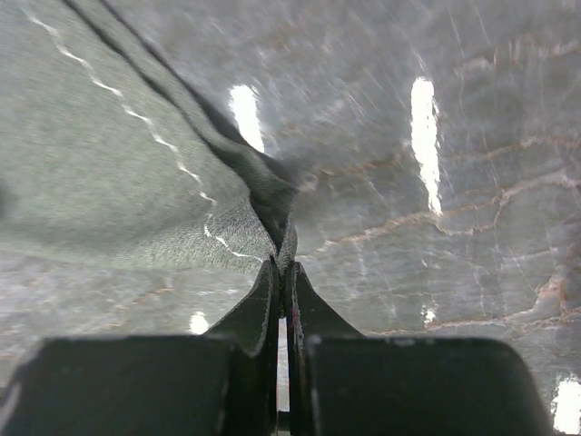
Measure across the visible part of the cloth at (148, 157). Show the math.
Physical span ≈ 13.6 cm
Edge pixels: (148, 47), (148, 268)
Span in the image = 268 − 47 = 221 px
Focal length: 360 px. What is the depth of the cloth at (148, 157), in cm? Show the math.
Distance = focal length × physical span / span in the image = 360 × 13.6 / 221 = 22.2 cm
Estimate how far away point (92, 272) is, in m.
0.261
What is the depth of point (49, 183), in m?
0.234
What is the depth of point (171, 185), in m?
0.212
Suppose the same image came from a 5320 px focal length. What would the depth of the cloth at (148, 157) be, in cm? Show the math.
Distance = focal length × physical span / span in the image = 5320 × 13.6 / 221 = 327.4 cm
